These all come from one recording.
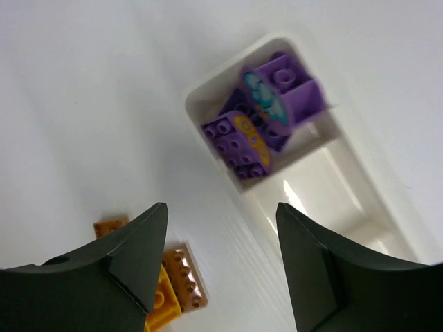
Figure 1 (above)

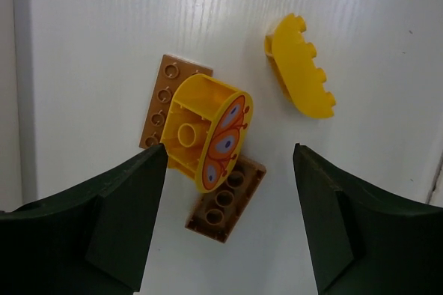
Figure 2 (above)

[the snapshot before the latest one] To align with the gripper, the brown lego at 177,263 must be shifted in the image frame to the right.
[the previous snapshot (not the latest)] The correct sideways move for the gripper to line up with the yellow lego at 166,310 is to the left.
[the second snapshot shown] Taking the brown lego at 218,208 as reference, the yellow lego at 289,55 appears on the right side in the photo.
